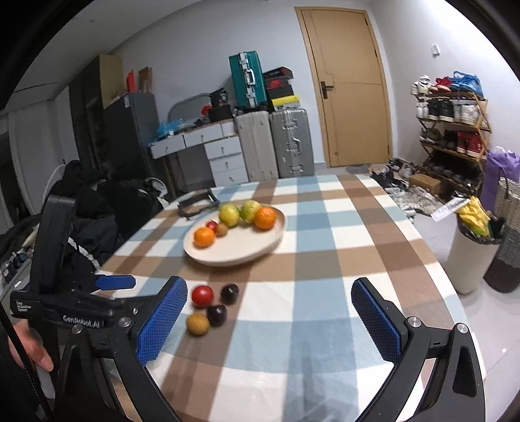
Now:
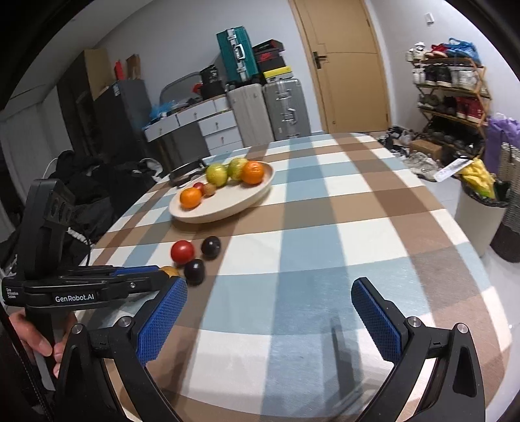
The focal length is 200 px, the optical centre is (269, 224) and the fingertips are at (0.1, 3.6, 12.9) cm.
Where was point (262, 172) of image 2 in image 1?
[274, 219]
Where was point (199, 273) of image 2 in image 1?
[221, 318]
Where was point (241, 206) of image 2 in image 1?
[256, 254]
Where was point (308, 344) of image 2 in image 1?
[318, 381]
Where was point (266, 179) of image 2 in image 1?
[277, 226]
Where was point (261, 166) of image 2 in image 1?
[273, 212]
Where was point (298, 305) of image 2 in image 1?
[309, 350]
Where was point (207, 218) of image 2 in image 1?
[224, 263]
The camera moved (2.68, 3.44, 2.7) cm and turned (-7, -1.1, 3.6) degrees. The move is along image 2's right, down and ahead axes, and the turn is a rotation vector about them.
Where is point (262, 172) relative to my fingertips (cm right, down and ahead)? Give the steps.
Same point in image 1: (274, 219)
Lens distortion: small
Without the rotation = (274, 219) rotated by (7, 1.1, -3.6) degrees = (277, 194)
Parallax in y = 194 - 172 = 22 px
Pixels from centre = 194 - 224 = -30 px
Depth = (focal length × move down - pixels from centre × move ahead) / parallax = (200 × 3.44 - (-30) × 2.7) / 22 = (688 - (-81)) / 22 = 769 / 22 = 35.0 cm
Right of the camera ≈ -1.3 cm
Down from the camera ≈ -9.3 cm
From the fingertips = (right, down, depth) - fingertips = (-1.3, -9.3, 35.0) - (0.1, 3.6, 12.9) = (-1.4, -12.9, 22.1) cm
Between the fingers? no
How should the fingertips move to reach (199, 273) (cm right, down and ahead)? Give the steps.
Same point in image 1: (221, 318)
Lens distortion: noticeable, but triangulation still works here
Without the rotation = (221, 318) rotated by (7, 1.1, -3.6) degrees = (232, 292)
Parallax in x = 232 - 199 = 33 px
Pixels from centre = 232 - 269 = -37 px
Depth = (focal length × move right - pixels from centre × move ahead) / parallax = (200 × 2.68 - (-37) × 2.7) / 33 = (536 - (-99.9)) / 33 = 635.9 / 33 = 19.3 cm
Right of the camera ≈ -7.3 cm
Down from the camera ≈ 5.0 cm
From the fingertips = (right, down, depth) - fingertips = (-7.3, 5.0, 19.3) - (0.1, 3.6, 12.9) = (-7.4, 1.4, 6.4) cm
Between the fingers? no
